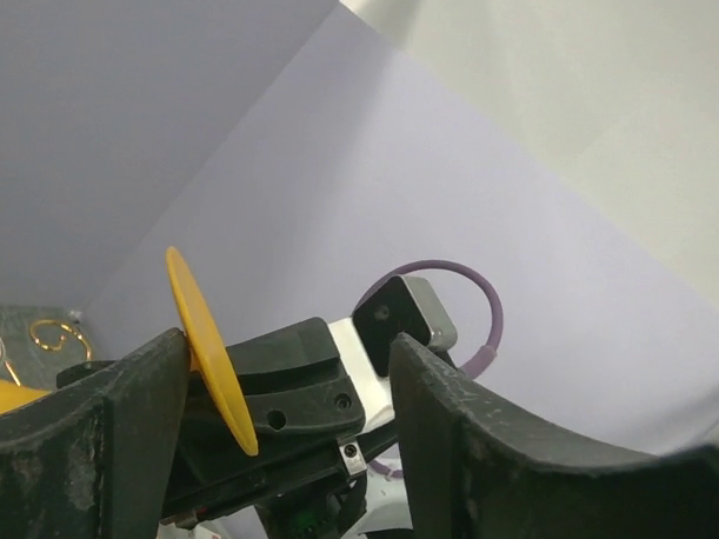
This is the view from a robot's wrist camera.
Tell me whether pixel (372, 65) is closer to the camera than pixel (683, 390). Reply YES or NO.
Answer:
NO
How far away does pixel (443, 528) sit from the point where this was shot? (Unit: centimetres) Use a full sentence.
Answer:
Pixel (443, 528) lies at roughly 9.2 centimetres from the camera.
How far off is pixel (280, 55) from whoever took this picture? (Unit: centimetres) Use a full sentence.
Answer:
From the viewpoint of this photo, pixel (280, 55) is 101.1 centimetres away.
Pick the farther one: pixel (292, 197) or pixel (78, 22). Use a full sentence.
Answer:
Out of pixel (292, 197) and pixel (78, 22), the one further from the camera is pixel (292, 197).
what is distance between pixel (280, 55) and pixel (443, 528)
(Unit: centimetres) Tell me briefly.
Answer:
Straight-line distance, pixel (280, 55) to pixel (443, 528): 104.9 centimetres.
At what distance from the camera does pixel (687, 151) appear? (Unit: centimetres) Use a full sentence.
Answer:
From the lens, pixel (687, 151) is about 91.9 centimetres away.
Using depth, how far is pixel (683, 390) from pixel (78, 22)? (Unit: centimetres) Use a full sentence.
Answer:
The straight-line distance between pixel (683, 390) and pixel (78, 22) is 105.1 centimetres.
